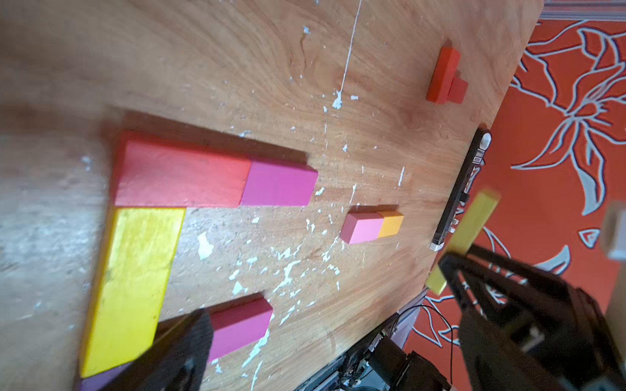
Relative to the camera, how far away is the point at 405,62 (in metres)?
0.24

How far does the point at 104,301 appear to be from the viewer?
0.13m

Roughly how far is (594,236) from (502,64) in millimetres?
405

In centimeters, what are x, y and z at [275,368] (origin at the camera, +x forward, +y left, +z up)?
(30.2, 4.0, -18.0)

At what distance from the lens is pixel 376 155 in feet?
0.89

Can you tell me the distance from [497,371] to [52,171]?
0.571 feet

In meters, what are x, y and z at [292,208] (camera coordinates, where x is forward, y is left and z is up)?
(0.216, 0.016, -0.010)

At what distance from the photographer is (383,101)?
0.24 m

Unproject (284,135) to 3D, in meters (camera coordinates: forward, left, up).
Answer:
(0.181, 0.019, 0.041)

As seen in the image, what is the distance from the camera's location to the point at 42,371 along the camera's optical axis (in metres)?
0.14

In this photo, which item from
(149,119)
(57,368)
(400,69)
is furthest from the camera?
(400,69)

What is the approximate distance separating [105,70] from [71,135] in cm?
2.9

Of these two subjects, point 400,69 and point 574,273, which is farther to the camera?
point 574,273

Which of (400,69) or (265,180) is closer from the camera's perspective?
(265,180)

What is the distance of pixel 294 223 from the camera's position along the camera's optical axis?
0.740 feet

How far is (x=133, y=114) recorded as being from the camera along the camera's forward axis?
121mm

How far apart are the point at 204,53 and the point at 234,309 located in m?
0.17

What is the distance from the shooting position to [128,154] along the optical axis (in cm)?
11.4

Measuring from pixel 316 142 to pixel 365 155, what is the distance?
2.92 inches

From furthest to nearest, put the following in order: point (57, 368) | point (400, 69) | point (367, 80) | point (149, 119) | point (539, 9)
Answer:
point (539, 9) → point (400, 69) → point (367, 80) → point (57, 368) → point (149, 119)

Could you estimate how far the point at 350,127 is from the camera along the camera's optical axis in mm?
225

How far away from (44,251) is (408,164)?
13.08 inches

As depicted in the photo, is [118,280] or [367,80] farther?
[367,80]
